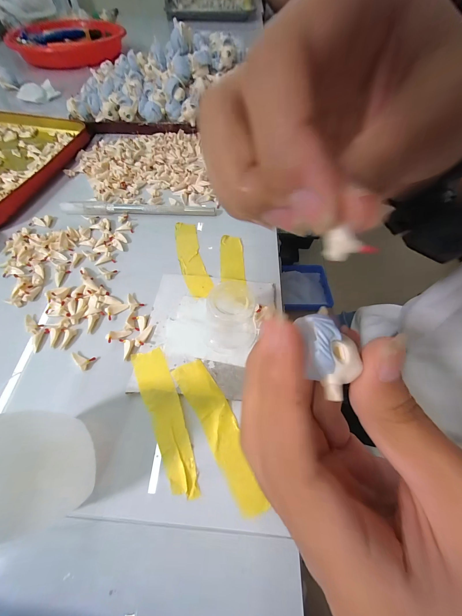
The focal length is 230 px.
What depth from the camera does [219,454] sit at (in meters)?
0.122

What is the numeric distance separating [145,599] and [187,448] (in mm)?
58

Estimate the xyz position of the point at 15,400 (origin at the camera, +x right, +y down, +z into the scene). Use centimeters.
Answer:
(-13.2, 5.7, 13.0)

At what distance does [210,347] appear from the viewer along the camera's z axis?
0.149 meters

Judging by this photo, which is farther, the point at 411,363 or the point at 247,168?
the point at 411,363

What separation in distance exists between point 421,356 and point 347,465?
0.170 m

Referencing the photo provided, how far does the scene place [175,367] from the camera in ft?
0.467

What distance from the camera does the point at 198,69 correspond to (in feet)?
0.982

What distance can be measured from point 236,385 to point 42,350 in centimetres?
13.3

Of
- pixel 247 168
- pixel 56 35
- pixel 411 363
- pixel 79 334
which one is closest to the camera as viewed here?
pixel 247 168

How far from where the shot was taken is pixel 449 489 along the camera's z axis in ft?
0.219

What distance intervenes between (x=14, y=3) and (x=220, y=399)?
90.4cm

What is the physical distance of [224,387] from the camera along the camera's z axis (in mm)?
138

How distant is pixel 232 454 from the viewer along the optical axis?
12.2 cm

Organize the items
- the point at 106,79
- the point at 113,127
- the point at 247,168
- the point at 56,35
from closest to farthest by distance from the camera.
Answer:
the point at 247,168 < the point at 113,127 < the point at 106,79 < the point at 56,35

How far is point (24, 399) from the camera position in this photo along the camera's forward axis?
130 millimetres

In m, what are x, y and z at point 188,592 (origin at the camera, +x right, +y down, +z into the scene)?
(-0.020, 0.126, 0.095)

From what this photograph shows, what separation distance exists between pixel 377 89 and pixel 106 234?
20.3cm

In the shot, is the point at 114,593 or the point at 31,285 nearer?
the point at 114,593

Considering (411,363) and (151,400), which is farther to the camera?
(411,363)

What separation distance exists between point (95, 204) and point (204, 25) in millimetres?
832

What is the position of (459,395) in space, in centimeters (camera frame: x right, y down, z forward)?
(17.6, 6.9, 18.5)

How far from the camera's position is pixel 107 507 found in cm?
10.7
